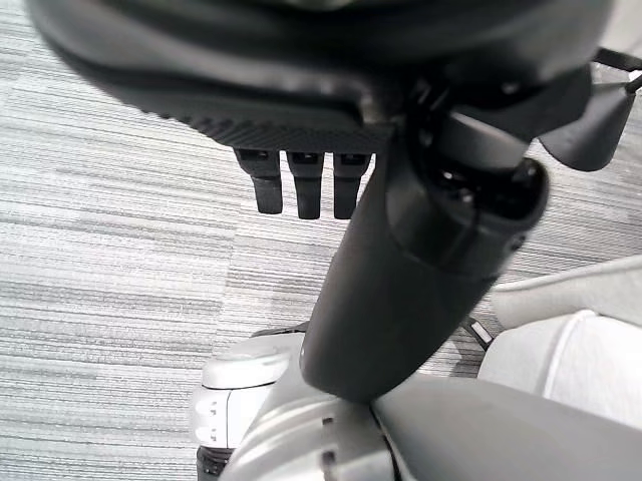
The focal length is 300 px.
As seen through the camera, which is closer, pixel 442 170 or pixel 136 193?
pixel 442 170

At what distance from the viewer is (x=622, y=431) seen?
0.112 meters

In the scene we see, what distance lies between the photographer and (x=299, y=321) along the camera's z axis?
0.641 metres

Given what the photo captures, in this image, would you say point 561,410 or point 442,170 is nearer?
point 442,170

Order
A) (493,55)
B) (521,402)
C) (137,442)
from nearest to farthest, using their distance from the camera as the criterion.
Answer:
(493,55) < (521,402) < (137,442)

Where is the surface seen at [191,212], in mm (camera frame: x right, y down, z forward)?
(-311, -85, 656)

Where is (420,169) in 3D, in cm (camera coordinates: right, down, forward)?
(1.4, -1.4, 5.1)

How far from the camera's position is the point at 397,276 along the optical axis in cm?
6.1

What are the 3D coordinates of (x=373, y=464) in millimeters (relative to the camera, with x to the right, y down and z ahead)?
(10, 54, 78)

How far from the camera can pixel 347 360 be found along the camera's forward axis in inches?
3.31

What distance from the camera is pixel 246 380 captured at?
21.4 cm

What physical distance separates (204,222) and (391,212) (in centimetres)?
67.1

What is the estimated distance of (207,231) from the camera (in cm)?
65.3

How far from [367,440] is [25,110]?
0.944 metres

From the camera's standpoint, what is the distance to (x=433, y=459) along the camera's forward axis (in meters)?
0.075

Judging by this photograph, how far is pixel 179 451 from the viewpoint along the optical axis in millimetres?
581

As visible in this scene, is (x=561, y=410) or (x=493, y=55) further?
(x=561, y=410)

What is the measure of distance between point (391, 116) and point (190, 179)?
0.713m

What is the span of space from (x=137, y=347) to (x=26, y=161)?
0.451 meters

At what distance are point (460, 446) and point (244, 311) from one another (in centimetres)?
60.0

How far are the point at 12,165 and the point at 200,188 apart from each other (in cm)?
37.3

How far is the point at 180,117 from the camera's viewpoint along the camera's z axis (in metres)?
0.056

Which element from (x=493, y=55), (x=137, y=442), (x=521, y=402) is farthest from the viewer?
(x=137, y=442)
